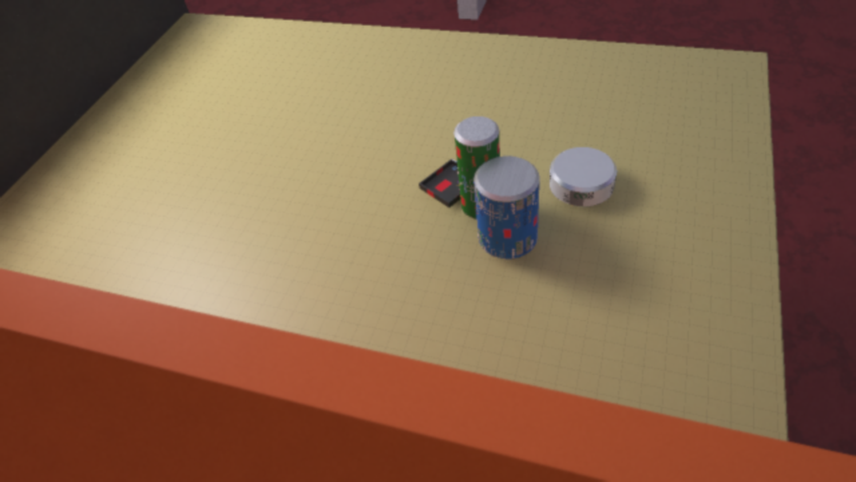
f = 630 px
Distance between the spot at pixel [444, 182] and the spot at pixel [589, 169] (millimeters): 195
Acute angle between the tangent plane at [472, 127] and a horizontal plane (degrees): 0
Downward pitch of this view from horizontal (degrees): 49
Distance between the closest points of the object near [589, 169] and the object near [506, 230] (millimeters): 55
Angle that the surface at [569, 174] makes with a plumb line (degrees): 90
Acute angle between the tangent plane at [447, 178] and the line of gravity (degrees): 89
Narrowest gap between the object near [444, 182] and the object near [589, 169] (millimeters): 91
